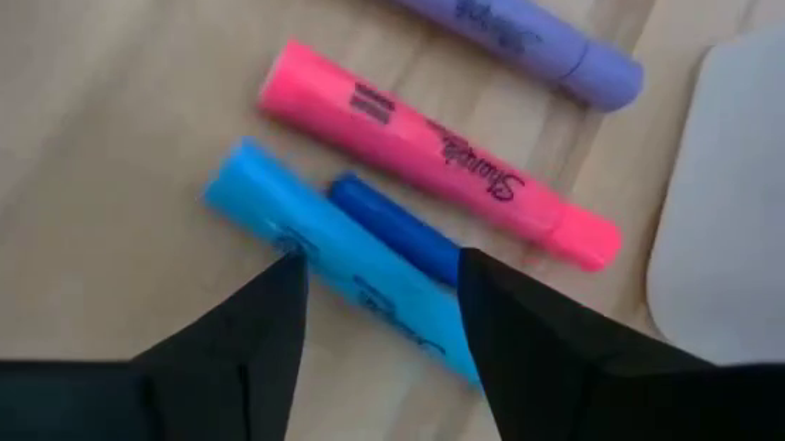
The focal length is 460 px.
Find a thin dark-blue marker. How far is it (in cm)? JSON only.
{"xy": [396, 231], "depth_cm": 11.6}
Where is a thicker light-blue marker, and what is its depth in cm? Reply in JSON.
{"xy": [333, 257], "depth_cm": 10.7}
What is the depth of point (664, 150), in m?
0.162
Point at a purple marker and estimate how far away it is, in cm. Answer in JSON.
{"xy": [474, 12], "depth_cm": 12.4}
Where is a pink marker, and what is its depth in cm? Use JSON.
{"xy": [439, 160], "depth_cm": 11.7}
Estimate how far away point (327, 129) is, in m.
0.113
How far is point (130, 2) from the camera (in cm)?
10.9
